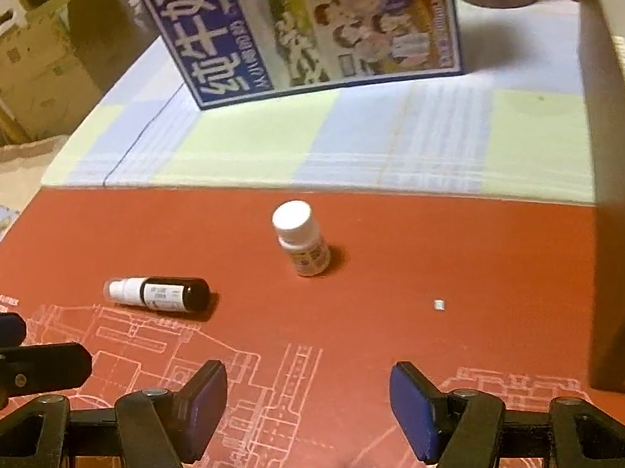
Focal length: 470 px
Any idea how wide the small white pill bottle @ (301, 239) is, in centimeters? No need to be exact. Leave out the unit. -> 3
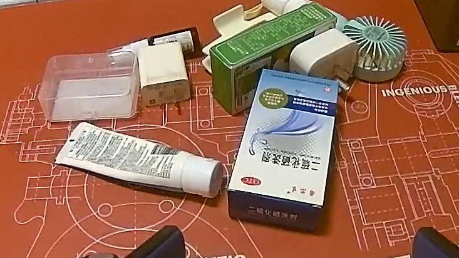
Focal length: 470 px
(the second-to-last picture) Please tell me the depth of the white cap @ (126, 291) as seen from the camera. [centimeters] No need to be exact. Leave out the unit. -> 33
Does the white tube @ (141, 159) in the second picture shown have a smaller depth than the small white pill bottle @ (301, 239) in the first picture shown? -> nope
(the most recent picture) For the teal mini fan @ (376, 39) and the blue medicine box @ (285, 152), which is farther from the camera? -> teal mini fan
